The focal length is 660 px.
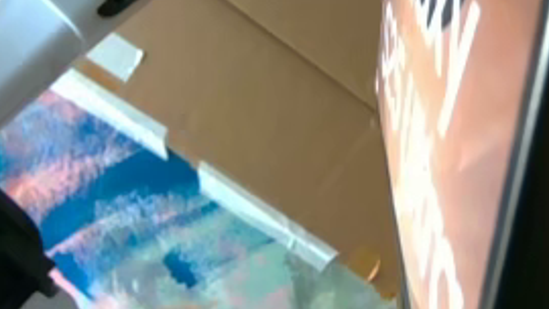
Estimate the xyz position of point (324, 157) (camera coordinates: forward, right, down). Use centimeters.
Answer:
(91.0, 7.1, 0.4)

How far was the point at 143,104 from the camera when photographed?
0.923 m

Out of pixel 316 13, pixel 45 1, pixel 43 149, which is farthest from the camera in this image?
pixel 43 149

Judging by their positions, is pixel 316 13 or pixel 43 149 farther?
pixel 43 149

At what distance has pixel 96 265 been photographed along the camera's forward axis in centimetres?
101.0

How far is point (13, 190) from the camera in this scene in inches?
39.09

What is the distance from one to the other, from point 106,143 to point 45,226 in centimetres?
15.5

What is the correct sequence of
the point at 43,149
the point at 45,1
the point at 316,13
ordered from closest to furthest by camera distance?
the point at 45,1 → the point at 316,13 → the point at 43,149

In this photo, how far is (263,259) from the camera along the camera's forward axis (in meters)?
0.975

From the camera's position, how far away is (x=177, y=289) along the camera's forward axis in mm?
1006

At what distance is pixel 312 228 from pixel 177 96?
25.6 cm

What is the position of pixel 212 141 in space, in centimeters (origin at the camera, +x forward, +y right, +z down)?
(92.4, -7.8, -1.8)

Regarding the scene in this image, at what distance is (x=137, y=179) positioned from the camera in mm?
963

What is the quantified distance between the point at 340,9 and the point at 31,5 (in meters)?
0.629

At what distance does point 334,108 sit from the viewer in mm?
889

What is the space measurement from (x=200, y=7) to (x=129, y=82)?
0.456ft

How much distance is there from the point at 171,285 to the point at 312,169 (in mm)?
273

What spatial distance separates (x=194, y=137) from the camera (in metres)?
0.926

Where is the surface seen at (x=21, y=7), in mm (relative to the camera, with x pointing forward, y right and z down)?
(261, -90, -54)

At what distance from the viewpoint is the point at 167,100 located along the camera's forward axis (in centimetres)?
91.7

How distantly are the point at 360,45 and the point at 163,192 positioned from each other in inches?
13.47

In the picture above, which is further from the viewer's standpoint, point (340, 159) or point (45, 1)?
point (340, 159)

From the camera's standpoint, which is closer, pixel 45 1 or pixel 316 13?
pixel 45 1
